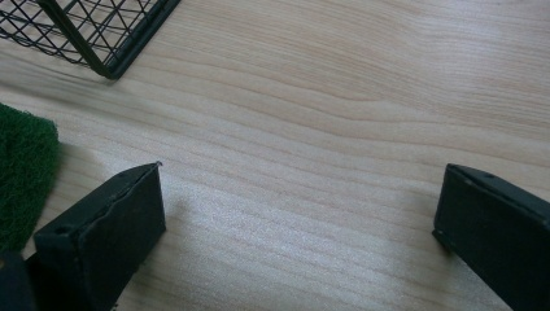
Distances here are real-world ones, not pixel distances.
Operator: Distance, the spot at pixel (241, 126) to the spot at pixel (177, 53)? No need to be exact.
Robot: roughly 5 cm
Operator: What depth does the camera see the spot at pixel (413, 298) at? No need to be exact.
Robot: roughly 9 cm
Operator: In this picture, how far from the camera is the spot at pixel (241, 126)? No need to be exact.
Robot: roughly 11 cm
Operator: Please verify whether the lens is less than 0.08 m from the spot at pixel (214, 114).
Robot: no
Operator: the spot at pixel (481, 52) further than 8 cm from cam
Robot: yes
